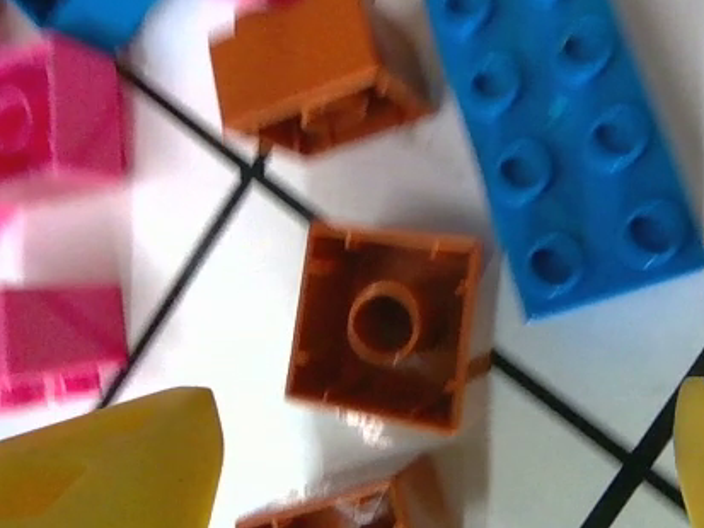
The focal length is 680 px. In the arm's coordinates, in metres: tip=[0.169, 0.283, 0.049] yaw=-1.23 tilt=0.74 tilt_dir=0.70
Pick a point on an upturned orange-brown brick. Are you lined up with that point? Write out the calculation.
Upturned orange-brown brick: at (382, 326)
Where the gripper would land if lowered vertically: (496, 395)
Error right in the image ≈ -0.019 m
Error up in the image ≈ 0.012 m
Image right, in the arm's axes = (cos(yaw), sin(yaw)) = (cos(-1.23), sin(-1.23)) = (0.334, -0.942)
Image up, in the arm's axes = (-sin(yaw), cos(yaw)) = (0.942, 0.334)
Move = error right * image right + error up * image up = -0.019 * (0.334, -0.942) + 0.012 * (0.942, 0.334) = (0.005, 0.022) m
New position = tip + move = (0.169, 0.283) + (0.005, 0.022) = (0.174, 0.305) m
Length of the move = sqrt(0.005^2 + 0.022^2) = 0.023 m
Lined up (within 0.02 m)? 0.023 >= 0.02, so no
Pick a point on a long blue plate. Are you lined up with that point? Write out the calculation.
Long blue plate: at (566, 120)
Where the gripper would land if lowered vertically: (496, 395)
Error right in the image ≈ 0.017 m
Error up in the image ≈ 0.046 m
Image right, in the arm's axes = (cos(yaw), sin(yaw)) = (cos(-1.23), sin(-1.23)) = (0.334, -0.942)
Image up, in the arm's axes = (-sin(yaw), cos(yaw)) = (0.942, 0.334)
Move = error right * image right + error up * image up = 0.017 * (0.334, -0.942) + 0.046 * (0.942, 0.334) = (0.049, -0.001) m
New position = tip + move = (0.169, 0.283) + (0.049, -0.001) = (0.218, 0.282) m
Length of the move = sqrt(0.049^2 + (-0.001)^2) = 0.049 m
Lined up (within 0.02 m)? 0.049 >= 0.02, so no
